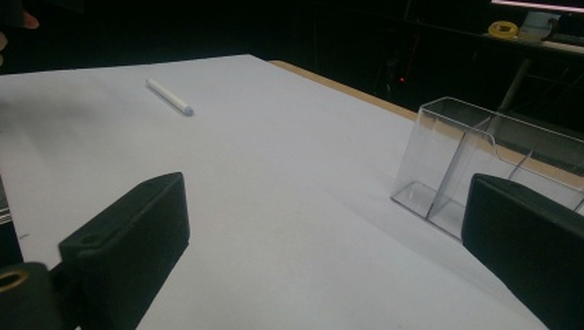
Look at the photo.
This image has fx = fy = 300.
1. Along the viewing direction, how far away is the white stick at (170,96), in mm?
About 450 mm.
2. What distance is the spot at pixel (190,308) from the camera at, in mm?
Roughly 189 mm from the viewpoint.
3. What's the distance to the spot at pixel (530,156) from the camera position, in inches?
Somewhere near 9.8 in.
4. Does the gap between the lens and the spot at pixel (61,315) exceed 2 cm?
Yes
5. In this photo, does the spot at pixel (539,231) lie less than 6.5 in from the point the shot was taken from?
Yes
